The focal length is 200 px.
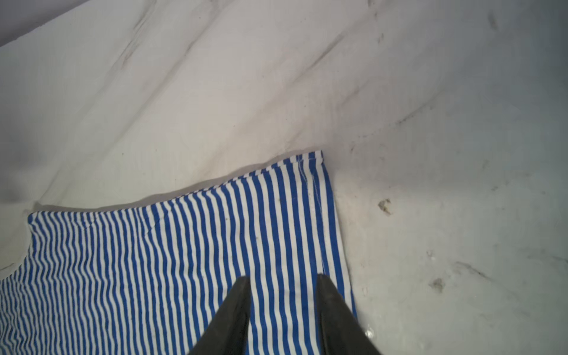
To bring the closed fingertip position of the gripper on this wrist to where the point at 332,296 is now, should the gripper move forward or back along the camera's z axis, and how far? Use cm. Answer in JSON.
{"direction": "back", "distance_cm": 1.8}

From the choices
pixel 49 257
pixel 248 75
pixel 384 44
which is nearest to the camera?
pixel 384 44

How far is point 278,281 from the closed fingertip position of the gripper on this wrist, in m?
0.07

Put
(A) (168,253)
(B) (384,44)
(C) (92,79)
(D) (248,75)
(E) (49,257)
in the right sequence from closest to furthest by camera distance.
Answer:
(B) (384,44) < (D) (248,75) < (A) (168,253) < (C) (92,79) < (E) (49,257)

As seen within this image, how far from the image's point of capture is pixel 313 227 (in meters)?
0.15

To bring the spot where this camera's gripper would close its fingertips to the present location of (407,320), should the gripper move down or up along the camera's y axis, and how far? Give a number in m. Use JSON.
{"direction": "down", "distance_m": 0.043}

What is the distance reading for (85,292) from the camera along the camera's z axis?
21.8 cm

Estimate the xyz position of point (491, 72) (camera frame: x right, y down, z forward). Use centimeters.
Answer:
(12.5, -5.5, 11.8)

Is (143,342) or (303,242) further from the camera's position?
(143,342)

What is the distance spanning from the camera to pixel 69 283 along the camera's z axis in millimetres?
226

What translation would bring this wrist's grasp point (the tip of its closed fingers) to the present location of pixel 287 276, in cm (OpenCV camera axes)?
(0.6, 2.5, 6.1)

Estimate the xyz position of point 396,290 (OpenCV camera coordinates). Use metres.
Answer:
(0.078, 0.075, 0.135)

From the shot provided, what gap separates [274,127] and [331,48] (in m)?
0.07

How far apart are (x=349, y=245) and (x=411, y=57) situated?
0.12 meters

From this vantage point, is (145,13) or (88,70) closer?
(145,13)

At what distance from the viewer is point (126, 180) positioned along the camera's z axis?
198 millimetres

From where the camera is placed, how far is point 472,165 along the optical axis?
0.399 feet

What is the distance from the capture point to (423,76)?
0.13 meters

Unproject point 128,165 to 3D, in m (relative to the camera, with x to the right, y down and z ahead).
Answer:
(-0.150, -0.006, 0.197)

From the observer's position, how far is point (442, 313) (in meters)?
0.13

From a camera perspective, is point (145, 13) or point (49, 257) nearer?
point (145, 13)

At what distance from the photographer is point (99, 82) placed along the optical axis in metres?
0.20

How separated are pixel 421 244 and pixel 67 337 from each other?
14.73 inches

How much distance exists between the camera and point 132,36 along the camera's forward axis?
7.51 inches

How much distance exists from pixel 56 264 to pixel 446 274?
382 mm

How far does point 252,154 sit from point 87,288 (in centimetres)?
23.9

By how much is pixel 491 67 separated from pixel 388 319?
162 millimetres
